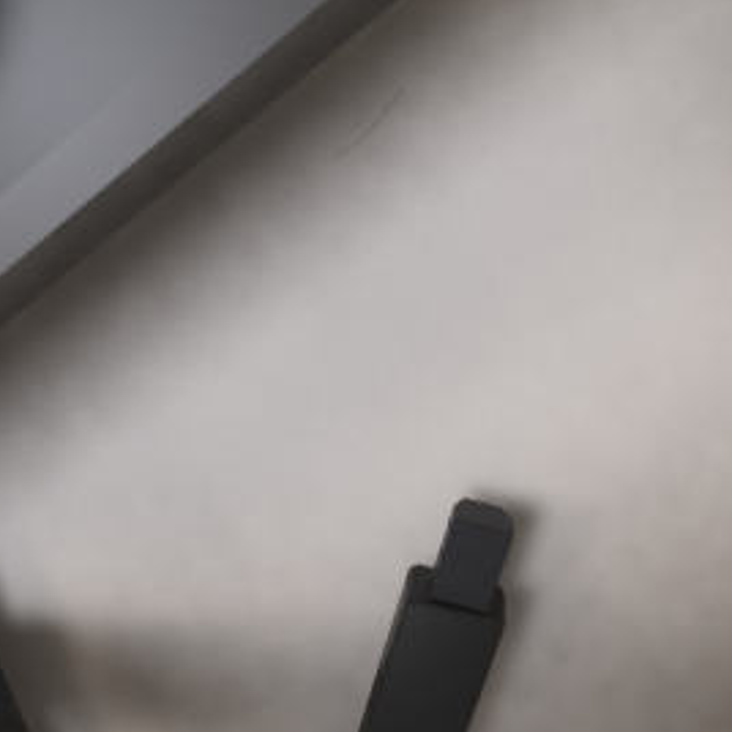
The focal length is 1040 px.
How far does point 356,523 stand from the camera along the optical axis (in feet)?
0.46

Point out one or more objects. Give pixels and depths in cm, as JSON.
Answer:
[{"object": "plug", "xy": [427, 684], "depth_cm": 13.4}]

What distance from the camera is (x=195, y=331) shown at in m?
0.13

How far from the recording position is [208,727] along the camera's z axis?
0.497 feet

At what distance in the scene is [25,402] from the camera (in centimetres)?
13.9

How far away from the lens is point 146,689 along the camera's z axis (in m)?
0.15

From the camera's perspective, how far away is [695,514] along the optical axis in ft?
0.44

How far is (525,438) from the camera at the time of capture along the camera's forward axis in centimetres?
13.4

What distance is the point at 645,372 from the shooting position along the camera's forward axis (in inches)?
5.11
